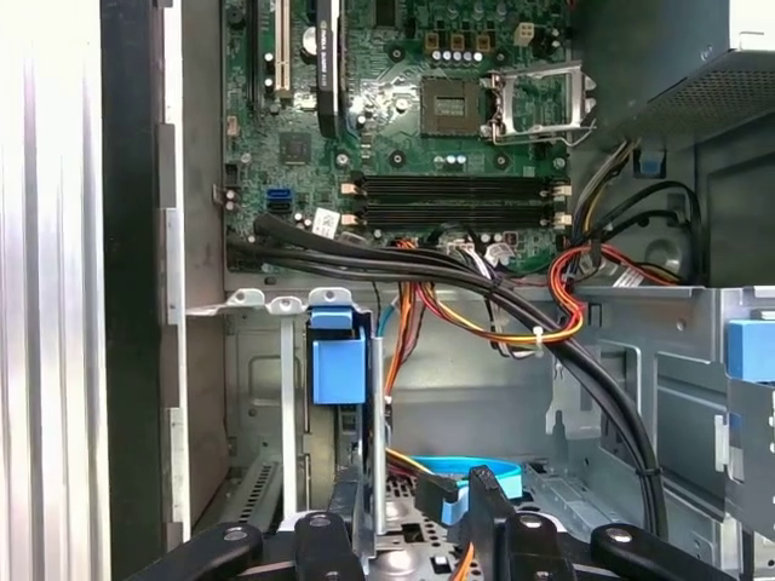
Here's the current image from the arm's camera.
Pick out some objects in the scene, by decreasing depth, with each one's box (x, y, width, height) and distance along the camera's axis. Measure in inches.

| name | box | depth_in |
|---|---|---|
| blue plastic latch | [635, 149, 31, 30] | 14.3 |
| metal CPU socket bracket | [480, 62, 116, 84] | 13.4 |
| green motherboard | [222, 0, 347, 271] | 13.3 |
| black cable bundle | [569, 180, 136, 104] | 13.3 |
| black cable connector | [590, 236, 13, 35] | 12.1 |
| red yellow wire bundle | [385, 245, 289, 151] | 11.2 |
| black cable bundle | [232, 215, 435, 324] | 10.4 |
| blue plastic latch | [309, 307, 58, 98] | 7.8 |
| blue plastic latch | [727, 320, 48, 62] | 7.8 |
| black cable connector | [414, 473, 45, 51] | 6.4 |

